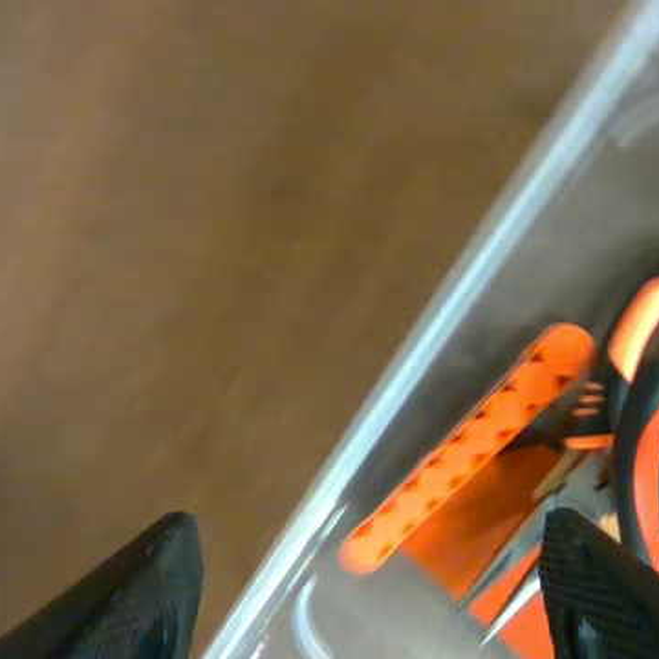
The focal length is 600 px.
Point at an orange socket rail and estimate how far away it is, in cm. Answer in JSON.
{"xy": [542, 376], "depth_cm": 20.6}
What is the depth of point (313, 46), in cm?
23.4
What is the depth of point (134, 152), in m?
0.250
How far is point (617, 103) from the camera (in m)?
0.218
